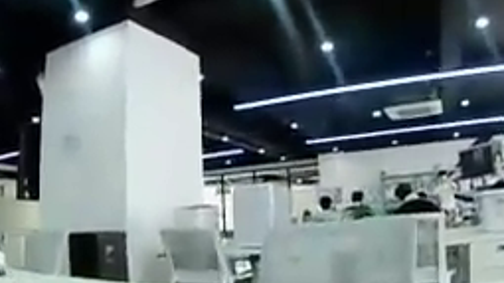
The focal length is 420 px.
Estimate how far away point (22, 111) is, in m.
4.992
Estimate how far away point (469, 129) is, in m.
4.909
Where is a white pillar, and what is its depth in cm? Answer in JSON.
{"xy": [123, 161], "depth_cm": 298.7}
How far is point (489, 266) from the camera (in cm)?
176.1
